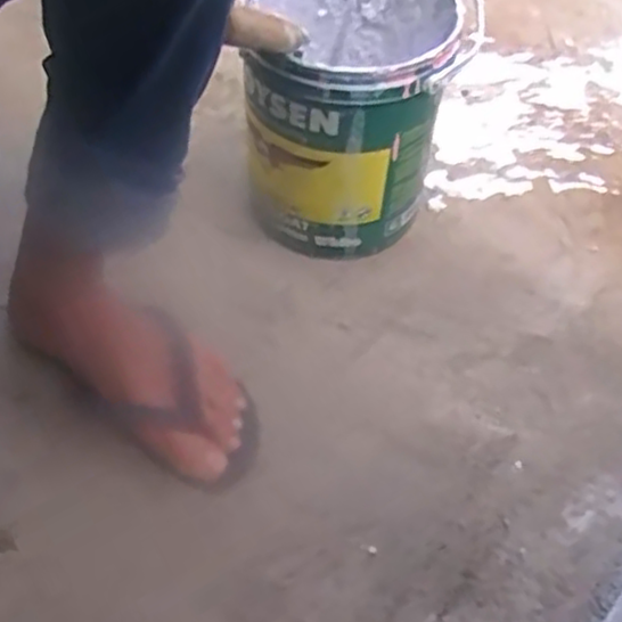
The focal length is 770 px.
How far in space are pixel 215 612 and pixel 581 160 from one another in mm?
566

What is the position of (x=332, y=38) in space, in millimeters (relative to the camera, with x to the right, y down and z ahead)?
(19, -253, 718)

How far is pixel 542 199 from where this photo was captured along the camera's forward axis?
0.770 meters

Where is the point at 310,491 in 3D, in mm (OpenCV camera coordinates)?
(-1, 135, 577)

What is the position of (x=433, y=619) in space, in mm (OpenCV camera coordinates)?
(83, 208, 526)

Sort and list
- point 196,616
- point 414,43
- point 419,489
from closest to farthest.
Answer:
point 196,616, point 419,489, point 414,43

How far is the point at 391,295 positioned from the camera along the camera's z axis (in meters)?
0.691

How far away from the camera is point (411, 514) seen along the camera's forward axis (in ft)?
1.874

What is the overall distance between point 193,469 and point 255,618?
0.365ft

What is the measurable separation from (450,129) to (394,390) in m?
0.332

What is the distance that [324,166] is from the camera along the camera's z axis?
2.060 ft

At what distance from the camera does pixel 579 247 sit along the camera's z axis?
0.732 m

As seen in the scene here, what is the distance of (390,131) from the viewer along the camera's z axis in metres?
0.601

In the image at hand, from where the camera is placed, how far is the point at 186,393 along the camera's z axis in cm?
57.8

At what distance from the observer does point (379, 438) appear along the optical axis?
0.607m

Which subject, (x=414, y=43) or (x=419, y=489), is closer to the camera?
(x=419, y=489)

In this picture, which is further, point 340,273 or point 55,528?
point 340,273

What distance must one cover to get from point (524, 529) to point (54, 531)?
1.116 feet

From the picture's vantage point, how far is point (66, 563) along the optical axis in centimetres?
53.7

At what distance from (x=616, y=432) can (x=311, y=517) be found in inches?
9.91

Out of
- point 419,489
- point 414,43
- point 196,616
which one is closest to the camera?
point 196,616

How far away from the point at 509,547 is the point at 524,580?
0.080 feet
